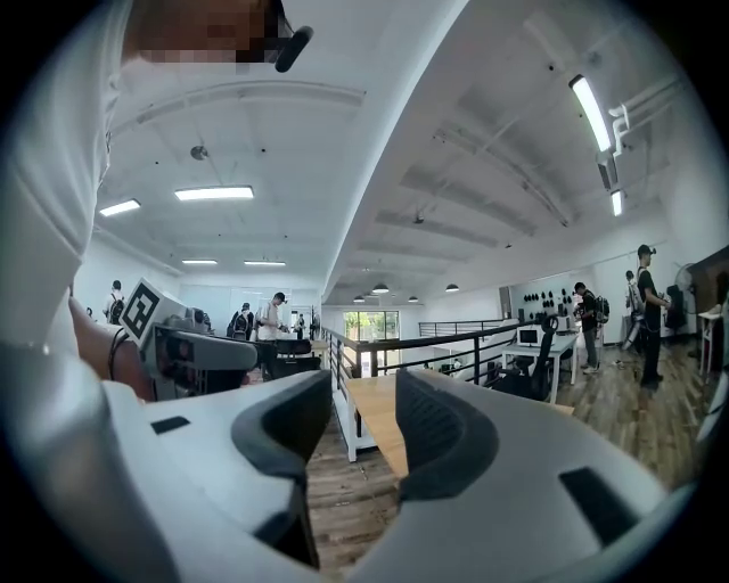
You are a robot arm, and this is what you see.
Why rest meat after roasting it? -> Resting helps the meat keep its juices when it is cut.
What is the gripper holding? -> The gripper isn't holding anything; its jaws are open.
What depth would a depth sensor at the camera report for the table at (382, 411) (m)? -> The camera is 0.77m from the table at (382, 411).
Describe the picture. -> A fisheye view past two dark-padded gripper jaws shows a bright white room with wood-look flooring, black railings, desks and several people standing around, many wearing caps and backpacks.
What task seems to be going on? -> People working with equipment at tables
Depth reading at pixel (210, 292) (m)? -> It's about 4.91m away.
Does pixel (429, 253) fall at a range of less than 10m from the camera? Write 1 for yes and 0 for no. -> 1
